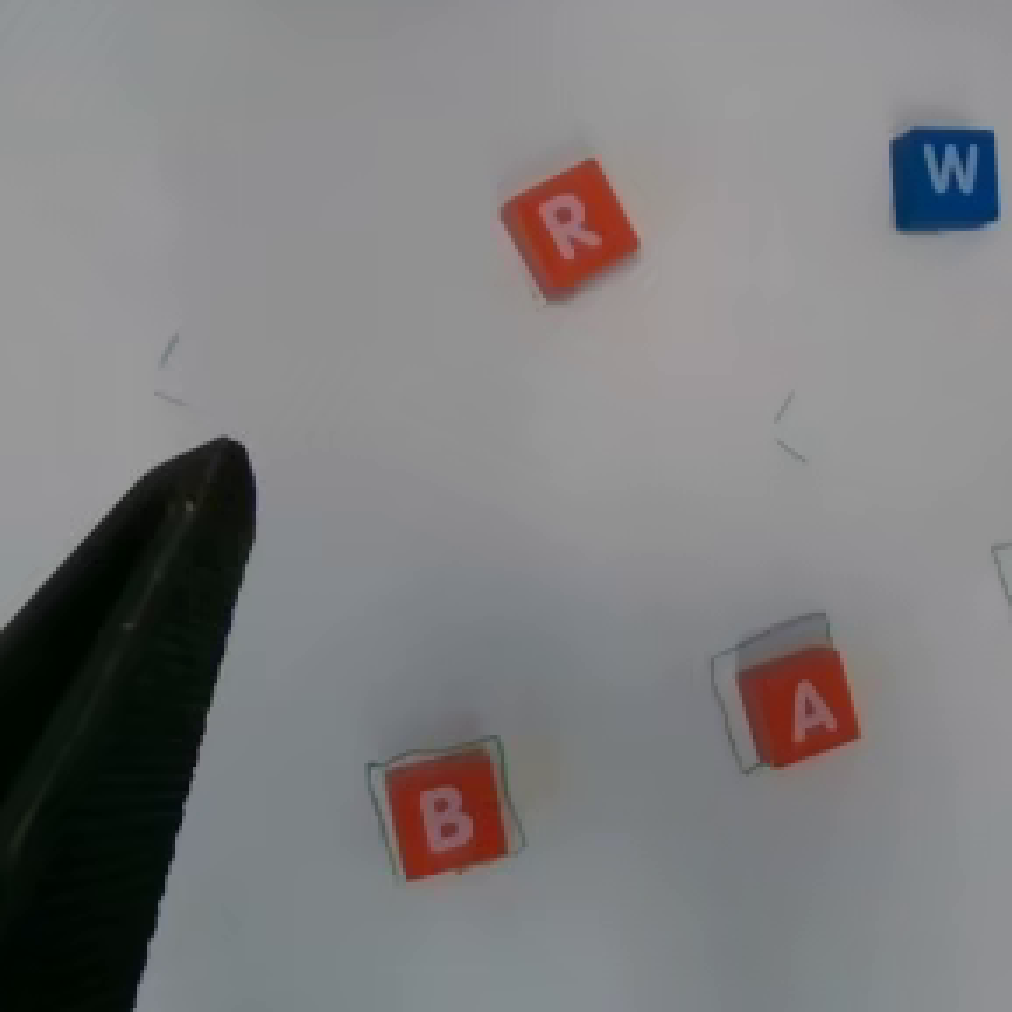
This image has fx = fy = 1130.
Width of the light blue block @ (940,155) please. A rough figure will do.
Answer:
3 centimetres
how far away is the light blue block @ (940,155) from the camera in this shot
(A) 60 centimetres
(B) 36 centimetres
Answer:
B
